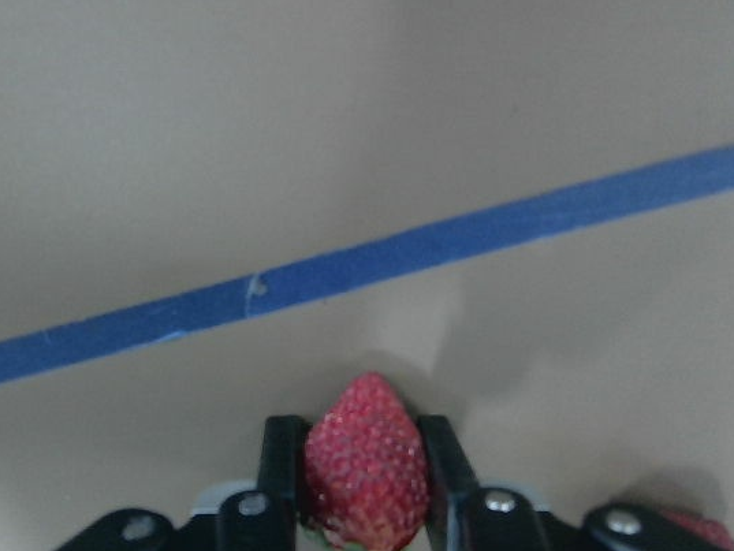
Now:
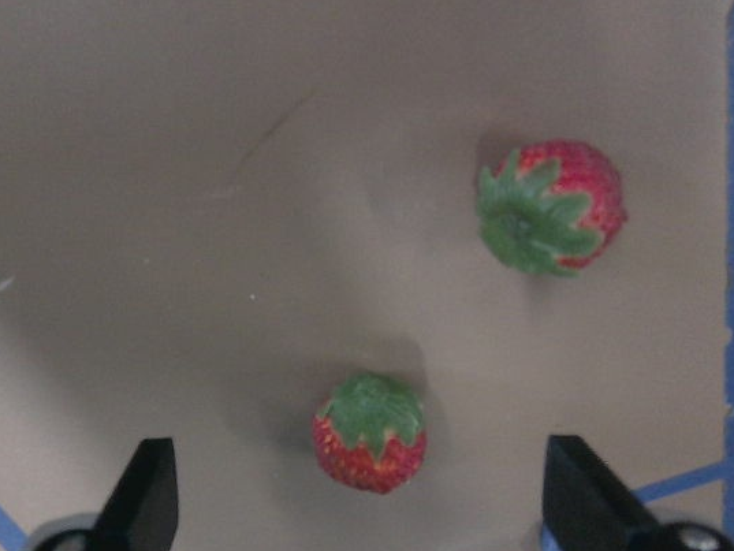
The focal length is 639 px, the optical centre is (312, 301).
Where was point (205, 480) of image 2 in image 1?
out of view
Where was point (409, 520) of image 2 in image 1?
out of view
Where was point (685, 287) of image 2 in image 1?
out of view
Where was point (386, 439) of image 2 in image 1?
out of view
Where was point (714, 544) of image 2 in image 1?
on the gripper
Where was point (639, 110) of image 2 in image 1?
out of view
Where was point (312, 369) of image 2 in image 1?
out of view
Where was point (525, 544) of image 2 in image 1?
out of view
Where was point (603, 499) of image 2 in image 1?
on the gripper
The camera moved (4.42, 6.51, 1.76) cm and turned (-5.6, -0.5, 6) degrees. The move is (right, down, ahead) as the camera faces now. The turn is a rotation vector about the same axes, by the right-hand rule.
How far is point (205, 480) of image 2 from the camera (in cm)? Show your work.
Same point in image 1: out of view, so can't triangulate
Estimated depth ~ 20.2 cm
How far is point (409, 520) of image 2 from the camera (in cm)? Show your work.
Same point in image 1: out of view, so can't triangulate
Estimated depth ~ 22.3 cm
